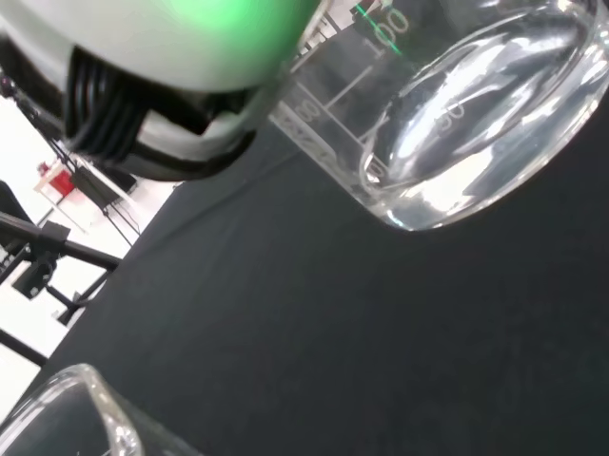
Q1. Figure out the depth difference between the spot at column 167, row 283 and the closer spot at column 267, row 319
(Unit: mm) Number only.
A1. 170

Q2. Kindly provide the distance between the spot at column 267, row 319 and the spot at column 209, row 201. (Unit: mm) Number only.
A2. 294

Q3. Pick the nearer of the spot at column 250, row 274 and the spot at column 359, row 242.
A3. spot at column 359, row 242

Q4. The spot at column 167, row 283 to the spot at column 322, row 390, how far in mm? Number only.
A4. 280

Q5. how far apart the spot at column 336, row 215 and the spot at column 359, row 242
(Unit: mm) Number only.
A5. 51

Q6. Report the depth difference of the spot at column 336, row 215 with respect to the spot at column 322, row 390. (Unit: mm) Number only.
A6. 121

